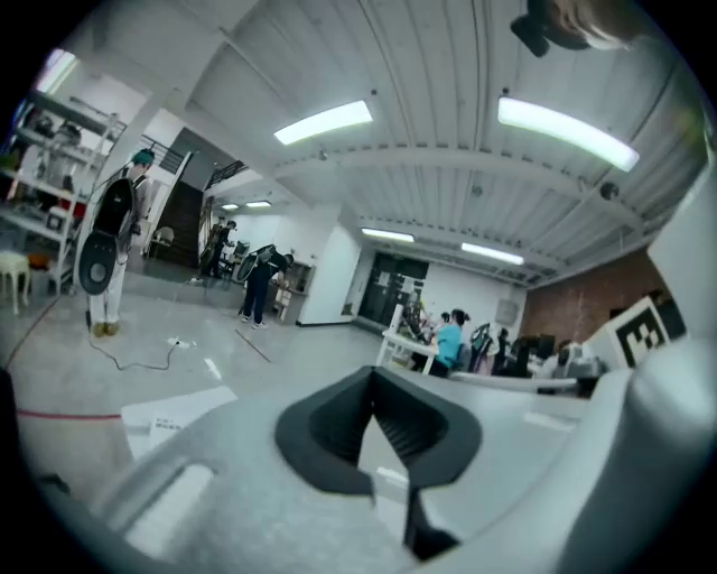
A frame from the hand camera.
Query: For the log: distance between the point at column 248, row 359 and the point at column 304, row 280? Use meters. Roughly is fine.
Result: 2.0m
Query: What's the z-distance of the point at column 266, row 387 from the camera? Use meters. Roughly is fine.
Result: 1.2m
Query: Tell me the distance from the viewpoint to the point at column 398, row 301. Use meters. Roughly is fine.
Result: 4.6m
Query: Find the depth of the point at column 304, row 280. Use meters. Roughly is fine.
Result: 3.3m
Query: Tell me which of the point at column 248, row 359 and the point at column 348, row 348 is more distant from the lens.
Result: the point at column 348, row 348
Query: So how far away from us is the point at column 385, row 275 in this picture? Use meters. Roughly is fine.
Result: 4.9m
Query: The point at column 416, row 181 is how far from the camera? Use meters. Roughly is fine.
Result: 2.2m
Query: What's the spatial distance between the point at column 348, row 348 and the point at column 416, row 181? Use meters. Roughly is fine.
Result: 3.0m
